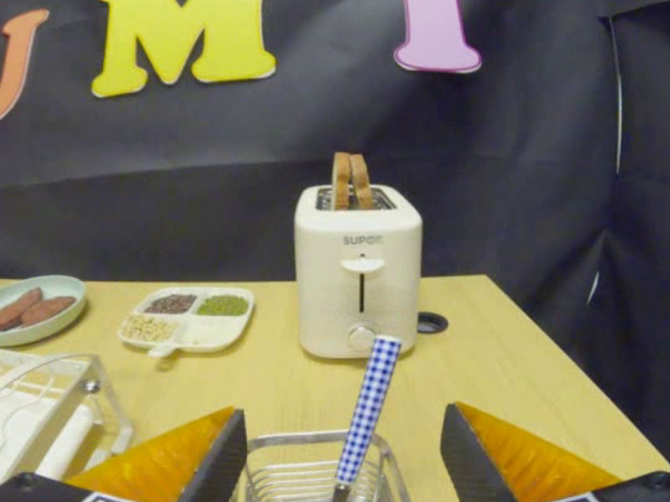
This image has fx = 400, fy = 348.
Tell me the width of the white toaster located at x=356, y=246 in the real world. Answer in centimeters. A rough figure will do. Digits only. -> 11
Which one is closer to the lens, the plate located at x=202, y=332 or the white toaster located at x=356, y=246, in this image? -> white toaster
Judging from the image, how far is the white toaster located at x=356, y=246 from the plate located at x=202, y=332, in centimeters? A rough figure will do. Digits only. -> 23
